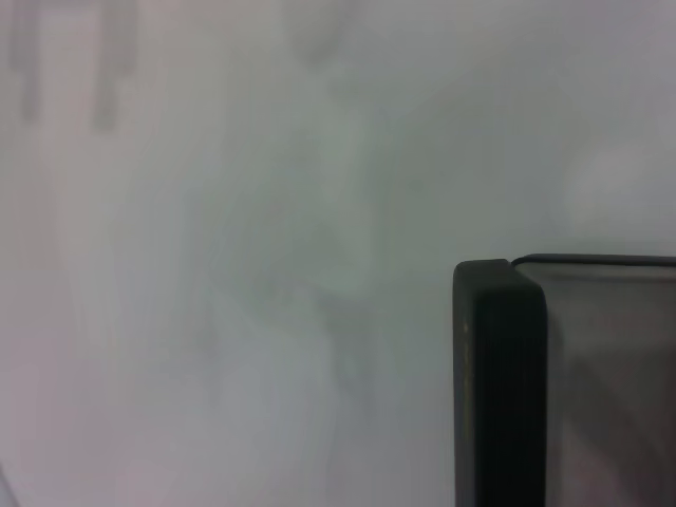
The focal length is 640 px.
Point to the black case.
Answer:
(502,381)

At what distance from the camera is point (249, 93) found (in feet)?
0.936

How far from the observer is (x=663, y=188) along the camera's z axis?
0.223 m

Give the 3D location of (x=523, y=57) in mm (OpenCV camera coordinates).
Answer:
(70, -72, 235)

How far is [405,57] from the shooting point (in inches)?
10.04

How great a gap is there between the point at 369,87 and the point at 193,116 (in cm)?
8.6

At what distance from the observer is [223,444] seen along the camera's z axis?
12.71 inches

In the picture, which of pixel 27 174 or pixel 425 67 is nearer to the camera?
pixel 425 67

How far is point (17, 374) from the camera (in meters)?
0.383

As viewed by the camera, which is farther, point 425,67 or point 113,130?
point 113,130

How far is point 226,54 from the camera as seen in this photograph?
28.5cm

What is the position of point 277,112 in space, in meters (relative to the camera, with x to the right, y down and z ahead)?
(-0.024, -0.063, 0.282)

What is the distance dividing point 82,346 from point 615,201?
27.5 centimetres

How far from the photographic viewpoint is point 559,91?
0.761 ft

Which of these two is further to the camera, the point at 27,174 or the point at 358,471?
the point at 27,174

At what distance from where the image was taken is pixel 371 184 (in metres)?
0.268

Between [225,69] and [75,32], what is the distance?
0.308ft

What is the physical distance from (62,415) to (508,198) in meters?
0.277
